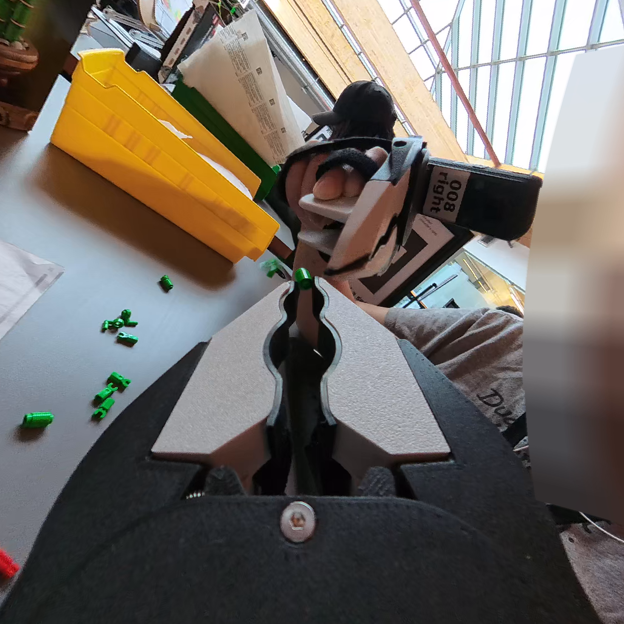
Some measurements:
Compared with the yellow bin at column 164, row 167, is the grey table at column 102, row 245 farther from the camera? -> No.
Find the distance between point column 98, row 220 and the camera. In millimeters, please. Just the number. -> 314
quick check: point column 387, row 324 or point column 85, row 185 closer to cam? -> point column 85, row 185
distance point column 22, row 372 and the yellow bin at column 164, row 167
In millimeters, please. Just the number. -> 299
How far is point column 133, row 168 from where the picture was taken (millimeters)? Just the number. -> 372
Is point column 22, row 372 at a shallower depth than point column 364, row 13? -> Yes.
